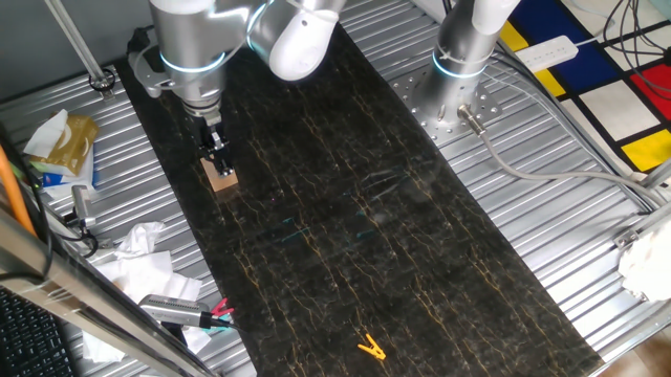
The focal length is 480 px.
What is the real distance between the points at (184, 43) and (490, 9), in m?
0.556
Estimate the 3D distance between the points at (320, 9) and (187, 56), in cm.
21.5
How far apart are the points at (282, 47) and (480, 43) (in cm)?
48.8
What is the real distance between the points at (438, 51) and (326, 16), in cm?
45.8
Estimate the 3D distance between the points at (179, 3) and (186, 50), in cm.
8.2
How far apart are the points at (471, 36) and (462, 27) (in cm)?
2.4
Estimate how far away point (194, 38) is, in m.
0.701
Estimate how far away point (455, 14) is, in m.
0.970
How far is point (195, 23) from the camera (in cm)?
68.1
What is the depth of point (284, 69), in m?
0.711
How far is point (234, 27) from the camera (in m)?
0.714
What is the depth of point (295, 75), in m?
0.734
